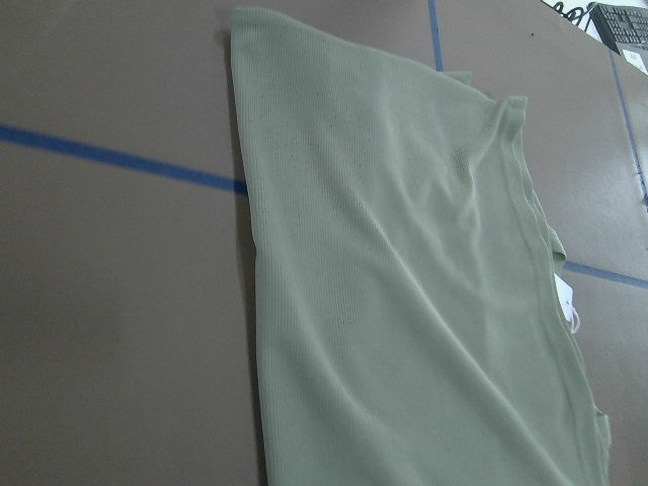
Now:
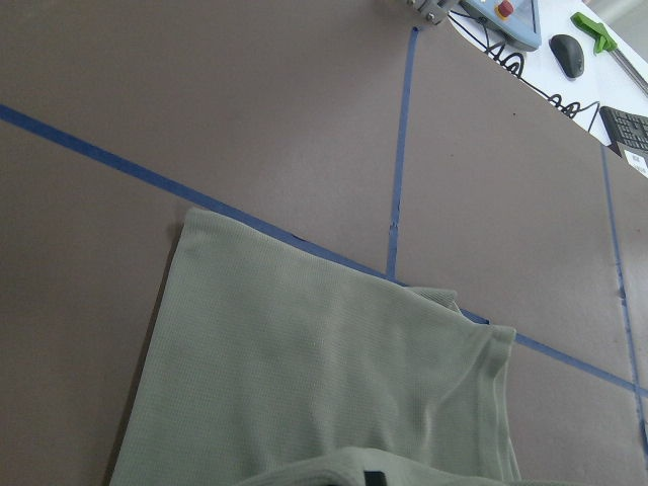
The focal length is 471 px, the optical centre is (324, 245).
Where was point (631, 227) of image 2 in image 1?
[645, 132]
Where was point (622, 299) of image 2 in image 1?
out of view
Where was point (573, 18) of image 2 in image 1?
out of view
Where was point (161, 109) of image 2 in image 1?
[216, 98]
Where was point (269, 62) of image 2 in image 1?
[304, 18]
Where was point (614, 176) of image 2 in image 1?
[624, 82]
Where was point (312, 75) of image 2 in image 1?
[347, 25]
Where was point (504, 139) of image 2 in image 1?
[529, 61]
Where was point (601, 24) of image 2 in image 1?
out of view
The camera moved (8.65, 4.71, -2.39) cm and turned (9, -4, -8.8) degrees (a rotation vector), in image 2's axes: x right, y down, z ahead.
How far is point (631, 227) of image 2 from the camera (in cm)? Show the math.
Same point in image 1: (645, 132)
Lens distortion: small
Corrected for the turn = (645, 132) rotated by (-9, 4, 8.8) degrees = (698, 258)
Disparity in x = 698 - 631 = 67 px
Pixels from centre = 698 - 324 = 374 px
Depth = (focal length * move right - pixels from centre * move ahead) / disparity = (471 * 8.65 - 374 * (-2.39)) / 67 = (4074.15 - (-893.86)) / 67 = 4968.01 / 67 = 74.1 cm
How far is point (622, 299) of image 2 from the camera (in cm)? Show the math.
Same point in image 1: out of view, so can't triangulate
Depth by eye ~ 64.2 cm
